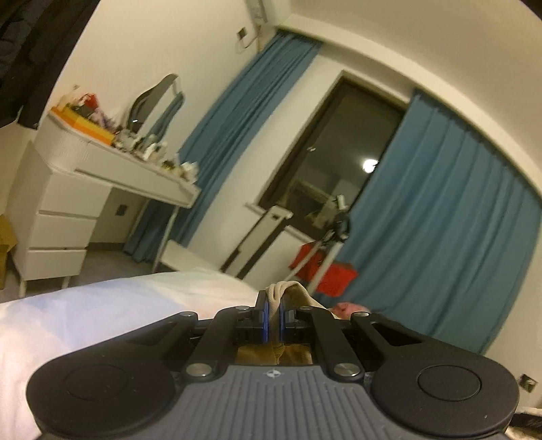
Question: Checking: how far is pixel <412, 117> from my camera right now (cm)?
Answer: roughly 164.3 centimeters

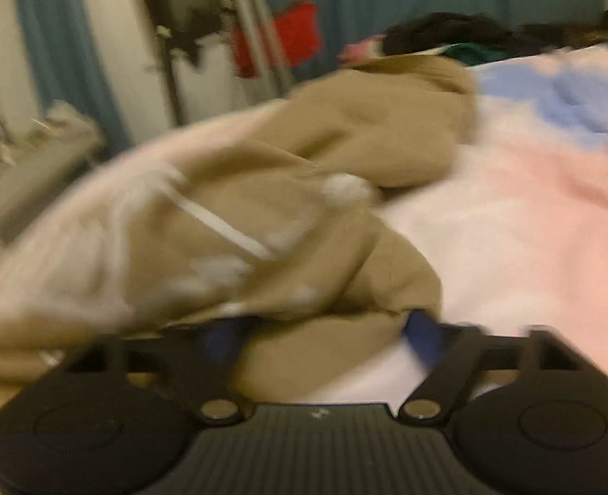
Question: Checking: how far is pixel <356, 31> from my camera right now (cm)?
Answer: roughly 124.3 centimeters

